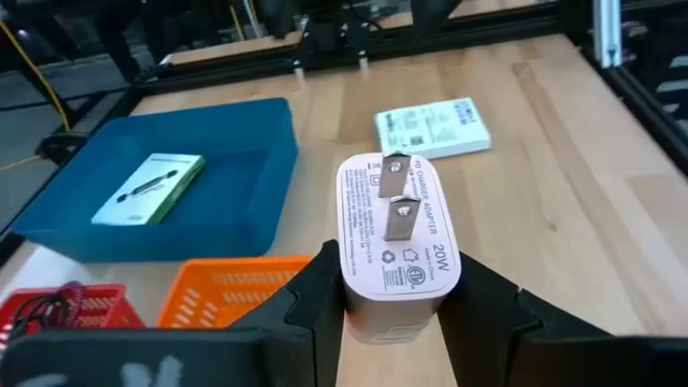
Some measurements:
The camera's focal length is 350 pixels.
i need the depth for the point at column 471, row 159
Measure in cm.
37.4 cm
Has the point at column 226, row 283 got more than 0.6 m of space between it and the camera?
nope
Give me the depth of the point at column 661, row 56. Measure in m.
0.517 m
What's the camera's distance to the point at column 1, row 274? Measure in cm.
39.0 cm
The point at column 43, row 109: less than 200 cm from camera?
nope
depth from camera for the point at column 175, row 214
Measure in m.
0.402 m
